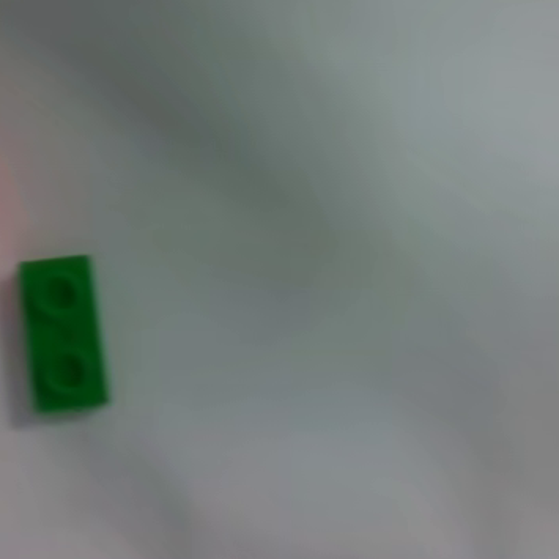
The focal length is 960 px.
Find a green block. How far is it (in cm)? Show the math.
Location: (62, 334)
Endpoints: (51, 259), (69, 415)
Span in the image = sqrt((69 - 51)^2 + (415 - 259)^2) = 157 px
Actual span: about 3.3 cm
Depth = focal length * actual span / span in the image = 960 * 3.3 / 157 = 20.2 cm
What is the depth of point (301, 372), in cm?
21.0
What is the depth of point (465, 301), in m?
0.217
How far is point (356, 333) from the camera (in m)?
0.213
